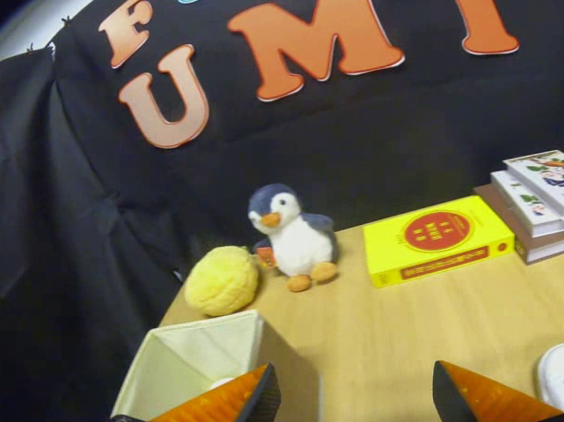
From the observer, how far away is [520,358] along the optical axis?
229 mm

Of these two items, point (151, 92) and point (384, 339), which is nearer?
point (384, 339)

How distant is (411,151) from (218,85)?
1.734 feet

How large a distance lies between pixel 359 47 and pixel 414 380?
2.430ft

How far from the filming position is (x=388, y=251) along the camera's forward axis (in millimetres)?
494

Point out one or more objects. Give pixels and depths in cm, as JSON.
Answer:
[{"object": "yellow ball", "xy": [222, 281], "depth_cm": 55.4}, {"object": "storage box", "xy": [189, 359], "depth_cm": 36.9}, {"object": "plush penguin", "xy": [295, 235], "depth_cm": 55.8}, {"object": "table", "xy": [489, 318], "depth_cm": 30.7}, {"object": "yellow book", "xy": [438, 240], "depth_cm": 46.0}]

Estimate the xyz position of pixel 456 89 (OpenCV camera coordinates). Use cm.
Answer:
(38.4, -34.8, 57.8)

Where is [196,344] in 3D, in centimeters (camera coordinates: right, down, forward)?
(-12.1, 19.0, 34.8)

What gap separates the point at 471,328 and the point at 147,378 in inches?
17.15

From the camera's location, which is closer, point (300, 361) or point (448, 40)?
point (300, 361)

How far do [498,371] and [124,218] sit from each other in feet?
3.605

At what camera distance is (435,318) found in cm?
35.7

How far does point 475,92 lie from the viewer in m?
0.564

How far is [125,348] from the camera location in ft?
2.828

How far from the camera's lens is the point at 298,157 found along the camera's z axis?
770 millimetres

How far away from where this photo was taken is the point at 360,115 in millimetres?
677

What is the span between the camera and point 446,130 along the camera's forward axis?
2.076ft

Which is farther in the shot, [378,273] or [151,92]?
[151,92]
